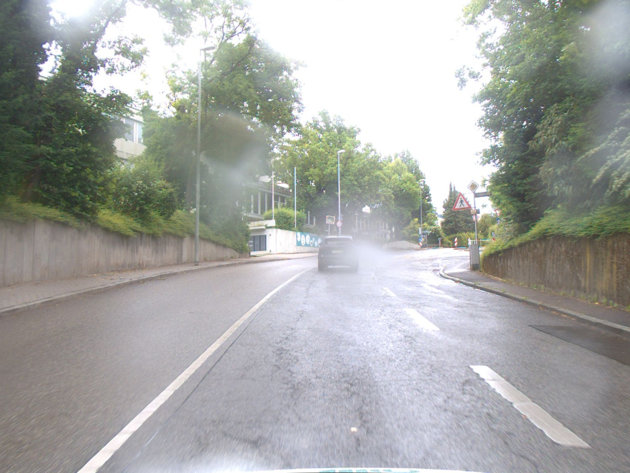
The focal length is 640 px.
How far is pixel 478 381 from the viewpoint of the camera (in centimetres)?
688

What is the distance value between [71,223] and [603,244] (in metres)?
15.6

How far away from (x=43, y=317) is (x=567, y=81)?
12670 millimetres

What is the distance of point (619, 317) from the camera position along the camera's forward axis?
11647 millimetres

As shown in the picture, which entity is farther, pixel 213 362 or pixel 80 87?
pixel 80 87

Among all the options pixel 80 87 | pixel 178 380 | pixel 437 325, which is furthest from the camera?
pixel 80 87

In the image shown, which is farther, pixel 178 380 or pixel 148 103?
pixel 148 103

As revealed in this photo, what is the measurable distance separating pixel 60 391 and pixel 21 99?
11993 mm

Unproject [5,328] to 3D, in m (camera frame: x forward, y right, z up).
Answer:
(10.63, -5.08, -1.44)

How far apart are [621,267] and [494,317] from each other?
3.31m

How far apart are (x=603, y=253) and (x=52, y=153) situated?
1664 centimetres

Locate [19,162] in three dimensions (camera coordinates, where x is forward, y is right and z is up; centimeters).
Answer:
(1901, -868, 206)

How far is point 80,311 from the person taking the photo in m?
12.9

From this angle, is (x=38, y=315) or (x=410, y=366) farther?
(x=38, y=315)

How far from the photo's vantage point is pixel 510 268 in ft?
71.5

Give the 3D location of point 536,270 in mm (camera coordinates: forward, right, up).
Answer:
(18739, 6607, -961)

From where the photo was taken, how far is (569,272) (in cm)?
1616

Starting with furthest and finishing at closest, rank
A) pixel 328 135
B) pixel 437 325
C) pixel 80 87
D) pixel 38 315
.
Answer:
pixel 328 135 > pixel 80 87 > pixel 38 315 > pixel 437 325

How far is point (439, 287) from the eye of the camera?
2000cm

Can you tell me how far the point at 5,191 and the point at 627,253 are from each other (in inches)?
589

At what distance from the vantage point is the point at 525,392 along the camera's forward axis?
6.38 m

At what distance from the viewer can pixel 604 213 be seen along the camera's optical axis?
557 inches

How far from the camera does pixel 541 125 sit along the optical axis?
19.1 metres
